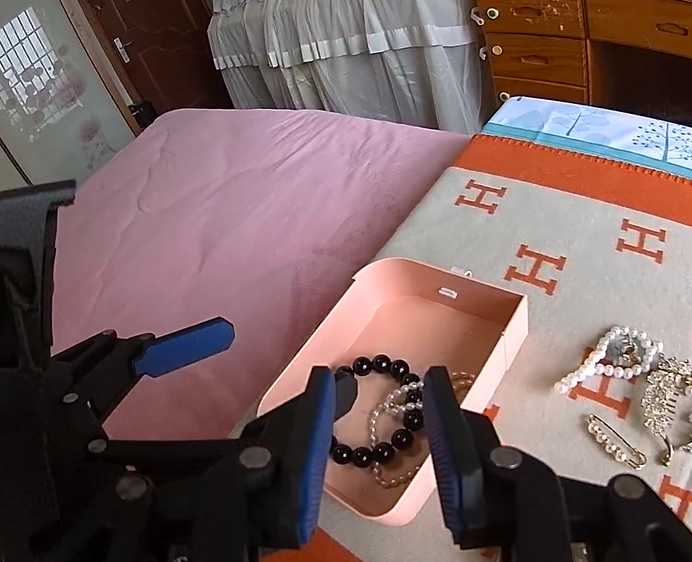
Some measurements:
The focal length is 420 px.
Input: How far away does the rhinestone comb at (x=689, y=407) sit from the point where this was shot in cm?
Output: 20 centimeters
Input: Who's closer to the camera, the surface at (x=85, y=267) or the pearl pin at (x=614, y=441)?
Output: The pearl pin at (x=614, y=441)
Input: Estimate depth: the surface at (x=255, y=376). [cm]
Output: 53 centimeters
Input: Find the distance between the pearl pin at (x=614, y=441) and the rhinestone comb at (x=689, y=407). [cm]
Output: 6 centimeters
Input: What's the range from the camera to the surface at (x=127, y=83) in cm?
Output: 247 centimeters
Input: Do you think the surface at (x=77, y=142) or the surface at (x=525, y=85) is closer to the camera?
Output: The surface at (x=525, y=85)
